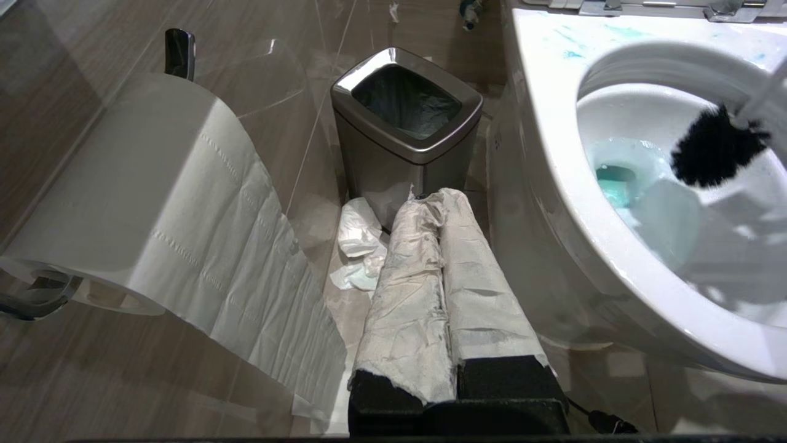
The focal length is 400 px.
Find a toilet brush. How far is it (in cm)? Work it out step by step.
Pixel: (714, 148)
Endpoints: (723, 105), (755, 156)
Size in the image = sqrt((755 - 723)^2 + (156 - 105)^2) = 60 px
Real size: about 8.2 cm
Depth = focal length * real size / size in the image = 400 * 8.2 / 60 = 54.7 cm
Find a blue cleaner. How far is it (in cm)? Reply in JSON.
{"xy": [615, 185], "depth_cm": 67.1}
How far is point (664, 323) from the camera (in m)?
0.339
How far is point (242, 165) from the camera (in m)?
0.216
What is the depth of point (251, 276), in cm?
24.9
